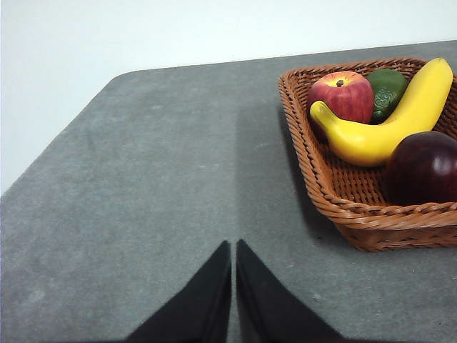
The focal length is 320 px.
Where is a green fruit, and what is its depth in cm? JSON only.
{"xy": [389, 83], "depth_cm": 36.5}
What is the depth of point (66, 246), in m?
0.291
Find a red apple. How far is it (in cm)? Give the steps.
Location: (346, 92)
Edge pixels: (310, 89), (373, 99)
Span in pixels = sqrt((373 - 310)**2 + (99 - 89)**2) = 64 px
Physical span ~ 6.5 cm
Depth = focal length * physical span / span in pixels = 320 * 6.5 / 64 = 32.5 cm
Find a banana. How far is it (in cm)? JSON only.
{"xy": [362, 144], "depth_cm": 29.1}
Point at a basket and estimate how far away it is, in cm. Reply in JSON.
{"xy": [345, 191], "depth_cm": 29.9}
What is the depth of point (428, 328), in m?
0.202
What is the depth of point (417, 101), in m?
0.324
